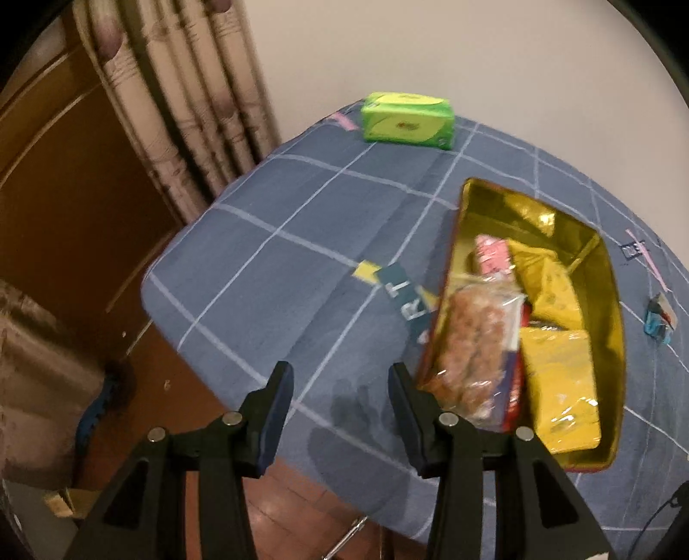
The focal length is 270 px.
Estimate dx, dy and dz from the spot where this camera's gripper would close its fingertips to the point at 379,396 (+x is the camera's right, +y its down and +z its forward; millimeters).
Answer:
(28, 37, 48)

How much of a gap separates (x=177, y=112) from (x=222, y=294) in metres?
0.586

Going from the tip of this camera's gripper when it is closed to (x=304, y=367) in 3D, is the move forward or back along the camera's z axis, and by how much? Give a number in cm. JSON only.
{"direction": "forward", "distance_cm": 6.5}

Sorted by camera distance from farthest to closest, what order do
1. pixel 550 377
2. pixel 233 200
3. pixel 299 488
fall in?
pixel 299 488, pixel 233 200, pixel 550 377

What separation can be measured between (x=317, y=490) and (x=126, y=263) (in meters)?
0.873

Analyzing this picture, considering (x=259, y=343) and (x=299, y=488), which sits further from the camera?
(x=299, y=488)

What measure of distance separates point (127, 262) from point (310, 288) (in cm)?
77.6

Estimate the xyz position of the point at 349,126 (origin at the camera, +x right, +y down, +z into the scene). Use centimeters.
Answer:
(1.6, -29.6, 39.2)

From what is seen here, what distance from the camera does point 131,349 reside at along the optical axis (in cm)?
79.3

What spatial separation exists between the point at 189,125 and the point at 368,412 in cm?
74.4

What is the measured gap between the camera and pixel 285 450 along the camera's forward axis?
0.165m

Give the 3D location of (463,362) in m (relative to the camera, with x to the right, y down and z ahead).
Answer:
(0.073, 0.038, 0.140)

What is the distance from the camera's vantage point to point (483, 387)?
13.1cm

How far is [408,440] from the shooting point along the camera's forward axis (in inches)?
3.14

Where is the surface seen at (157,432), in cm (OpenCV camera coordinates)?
(-5.7, 4.3, 6.1)

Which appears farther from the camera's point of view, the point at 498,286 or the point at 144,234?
the point at 144,234

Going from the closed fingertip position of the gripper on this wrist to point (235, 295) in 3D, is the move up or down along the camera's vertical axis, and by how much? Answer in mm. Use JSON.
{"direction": "up", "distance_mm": 36}

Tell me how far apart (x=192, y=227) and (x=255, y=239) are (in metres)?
0.108

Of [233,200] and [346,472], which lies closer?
[346,472]

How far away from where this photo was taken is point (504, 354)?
0.141 meters

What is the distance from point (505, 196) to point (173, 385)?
3.177ft

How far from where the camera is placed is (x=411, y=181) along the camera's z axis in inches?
11.67

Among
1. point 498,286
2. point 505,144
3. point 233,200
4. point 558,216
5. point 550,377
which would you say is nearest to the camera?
point 550,377

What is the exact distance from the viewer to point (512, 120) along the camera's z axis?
341 mm

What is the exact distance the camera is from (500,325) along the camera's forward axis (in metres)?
0.148

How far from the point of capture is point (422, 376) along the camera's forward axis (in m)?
0.139

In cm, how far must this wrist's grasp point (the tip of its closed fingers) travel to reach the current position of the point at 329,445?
7.7
